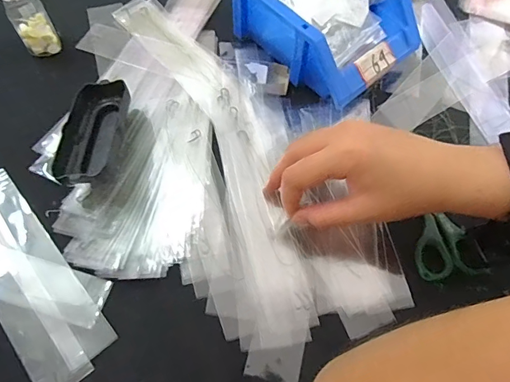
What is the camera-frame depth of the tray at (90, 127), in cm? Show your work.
Edges: (105, 81), (74, 186)
True size across the line of sight ≈ 9.9 cm
Size in pixels = √((105 − 74)² + (186 − 81)²) = 109 px
Focal length ≈ 410 px
Distance = focal length × true size / size in pixels = 410 × 9.9 / 109 = 37.2 cm
